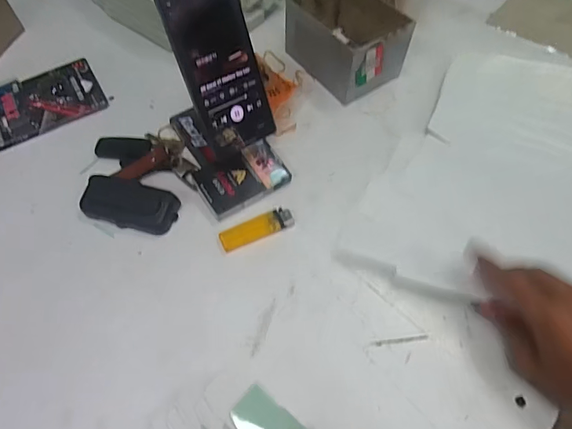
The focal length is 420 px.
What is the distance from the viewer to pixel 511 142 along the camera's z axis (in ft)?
1.649

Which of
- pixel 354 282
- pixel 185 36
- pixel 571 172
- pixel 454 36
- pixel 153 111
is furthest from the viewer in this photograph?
pixel 454 36

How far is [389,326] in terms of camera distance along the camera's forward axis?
1.314ft

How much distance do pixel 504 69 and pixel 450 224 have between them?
0.237 metres

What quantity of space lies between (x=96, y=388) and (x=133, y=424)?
4.8 centimetres

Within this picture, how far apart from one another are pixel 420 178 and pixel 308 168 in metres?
0.125

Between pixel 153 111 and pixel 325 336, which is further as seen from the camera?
pixel 153 111

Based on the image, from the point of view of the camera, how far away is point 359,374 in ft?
1.245

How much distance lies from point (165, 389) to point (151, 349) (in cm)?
3.8

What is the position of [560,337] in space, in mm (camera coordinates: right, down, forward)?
(201, 90, 325)

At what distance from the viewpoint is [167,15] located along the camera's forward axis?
1.170ft

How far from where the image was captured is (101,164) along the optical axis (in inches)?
19.33

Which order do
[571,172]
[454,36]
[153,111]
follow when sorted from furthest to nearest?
[454,36] → [153,111] → [571,172]

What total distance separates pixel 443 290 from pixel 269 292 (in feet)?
0.549

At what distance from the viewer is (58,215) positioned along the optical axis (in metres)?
0.455

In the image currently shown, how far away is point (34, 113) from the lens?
0.528m

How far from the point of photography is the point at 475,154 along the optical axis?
497mm

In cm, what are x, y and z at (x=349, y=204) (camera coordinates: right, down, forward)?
(6.9, -1.0, 46.2)

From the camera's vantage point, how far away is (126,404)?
0.350m

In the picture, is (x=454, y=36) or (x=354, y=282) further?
(x=454, y=36)

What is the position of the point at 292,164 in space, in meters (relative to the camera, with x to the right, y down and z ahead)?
(0.008, -0.058, 0.492)

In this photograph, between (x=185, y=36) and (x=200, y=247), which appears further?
(x=200, y=247)
